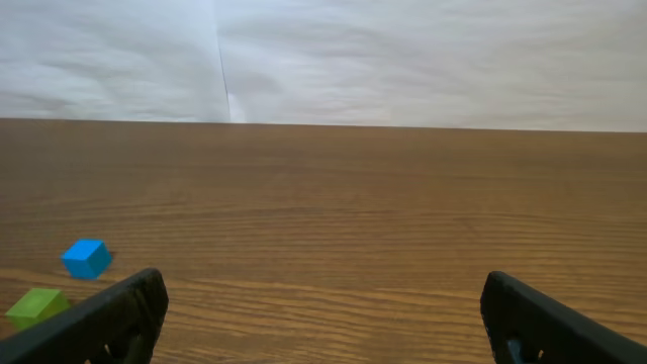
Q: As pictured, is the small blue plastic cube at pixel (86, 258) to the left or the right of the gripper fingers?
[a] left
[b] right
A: a
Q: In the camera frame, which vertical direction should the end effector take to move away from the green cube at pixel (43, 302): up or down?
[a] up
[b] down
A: a
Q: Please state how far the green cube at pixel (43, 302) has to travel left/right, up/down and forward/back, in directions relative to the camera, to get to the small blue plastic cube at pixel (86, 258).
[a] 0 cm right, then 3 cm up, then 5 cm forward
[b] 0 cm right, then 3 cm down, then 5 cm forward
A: a
